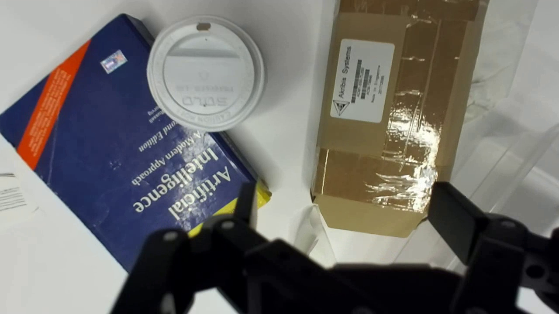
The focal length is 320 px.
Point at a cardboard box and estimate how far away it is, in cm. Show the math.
Pixel: (404, 49)
Opposite edges: (323, 100), (462, 122)
Size in the image = √((462 - 323)² + (122 - 100)²) = 141 px
Physical size ≈ 14.3 cm
Depth = focal length × physical size / size in the image = 320 × 14.3 / 141 = 32.5 cm
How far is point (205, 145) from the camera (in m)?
0.333
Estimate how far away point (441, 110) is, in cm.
31.2
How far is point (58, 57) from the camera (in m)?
0.358
